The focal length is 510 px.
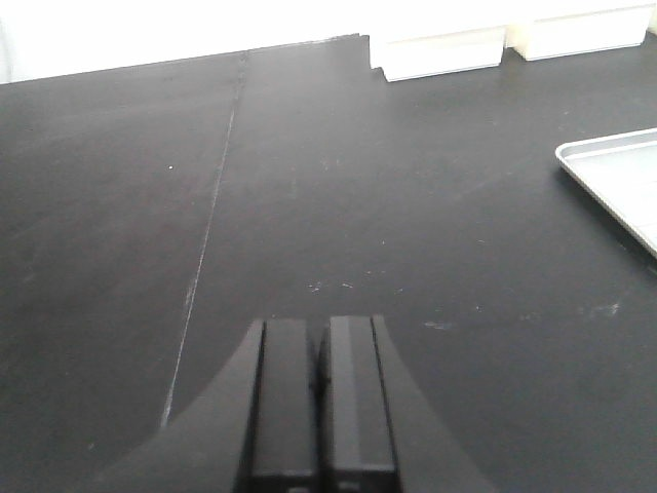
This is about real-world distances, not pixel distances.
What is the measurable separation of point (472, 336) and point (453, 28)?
36.9cm

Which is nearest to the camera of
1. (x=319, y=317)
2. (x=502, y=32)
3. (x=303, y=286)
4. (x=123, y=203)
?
(x=319, y=317)

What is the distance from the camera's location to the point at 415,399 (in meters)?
0.084

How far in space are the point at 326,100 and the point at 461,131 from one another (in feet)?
0.547

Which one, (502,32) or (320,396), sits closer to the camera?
(320,396)

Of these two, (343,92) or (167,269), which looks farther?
(343,92)

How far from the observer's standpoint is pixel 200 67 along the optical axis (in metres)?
0.719

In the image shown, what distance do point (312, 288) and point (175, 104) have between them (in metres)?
0.389

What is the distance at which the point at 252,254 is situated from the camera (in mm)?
358

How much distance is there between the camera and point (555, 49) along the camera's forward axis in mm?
566

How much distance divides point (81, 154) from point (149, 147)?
73 millimetres

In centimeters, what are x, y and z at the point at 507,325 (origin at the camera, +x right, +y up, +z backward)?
(10.3, -5.5, -27.9)

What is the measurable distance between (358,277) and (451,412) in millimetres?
106

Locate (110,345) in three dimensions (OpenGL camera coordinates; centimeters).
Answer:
(-12.5, -7.2, -30.4)

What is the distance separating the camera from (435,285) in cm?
31.1

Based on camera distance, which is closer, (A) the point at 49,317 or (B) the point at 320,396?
(B) the point at 320,396

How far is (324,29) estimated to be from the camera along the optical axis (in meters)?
0.749

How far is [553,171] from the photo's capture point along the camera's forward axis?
39.2cm

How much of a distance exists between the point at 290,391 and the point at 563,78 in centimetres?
53.8

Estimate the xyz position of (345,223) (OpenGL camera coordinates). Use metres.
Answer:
(0.020, 0.001, -0.374)

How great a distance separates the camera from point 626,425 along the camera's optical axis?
225mm

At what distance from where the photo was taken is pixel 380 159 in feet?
1.456

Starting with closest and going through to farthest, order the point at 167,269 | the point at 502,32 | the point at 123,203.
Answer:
1. the point at 167,269
2. the point at 123,203
3. the point at 502,32
